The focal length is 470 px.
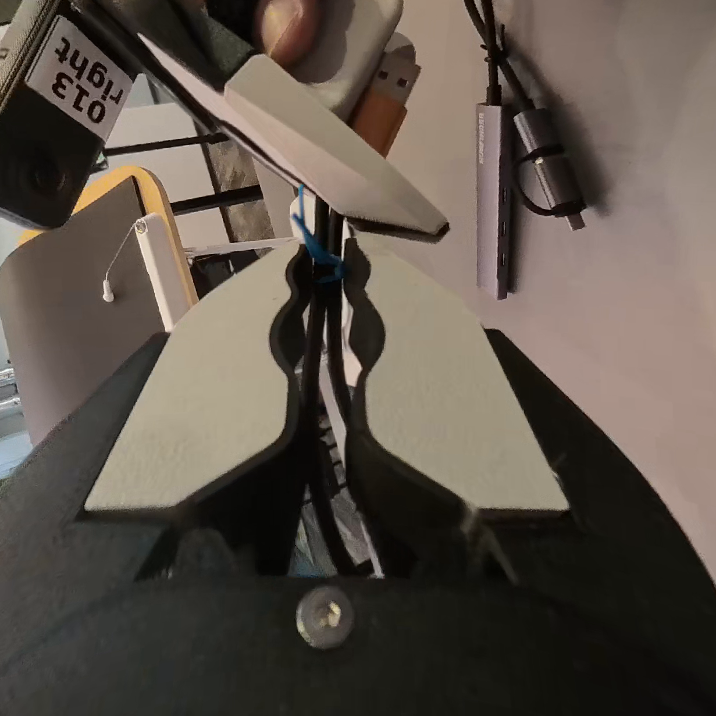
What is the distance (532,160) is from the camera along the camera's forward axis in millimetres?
201

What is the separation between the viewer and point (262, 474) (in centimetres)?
7.0

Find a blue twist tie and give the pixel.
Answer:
(317, 250)

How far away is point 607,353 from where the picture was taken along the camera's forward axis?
228 millimetres

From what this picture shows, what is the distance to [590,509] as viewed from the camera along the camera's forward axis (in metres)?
0.069

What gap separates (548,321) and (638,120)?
0.348 ft

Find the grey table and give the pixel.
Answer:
[677, 276]

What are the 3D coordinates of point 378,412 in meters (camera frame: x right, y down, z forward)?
(0.003, 0.008, 0.079)

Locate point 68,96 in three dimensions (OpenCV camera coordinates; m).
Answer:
(-0.113, -0.102, 0.163)

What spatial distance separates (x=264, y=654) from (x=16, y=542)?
1.41 inches

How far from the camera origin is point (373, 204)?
11.4 cm

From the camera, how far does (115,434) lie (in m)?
0.073

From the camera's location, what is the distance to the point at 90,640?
0.165ft

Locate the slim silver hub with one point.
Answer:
(494, 203)

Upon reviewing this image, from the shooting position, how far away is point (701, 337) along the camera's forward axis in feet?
0.614

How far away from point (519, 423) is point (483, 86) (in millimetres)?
218
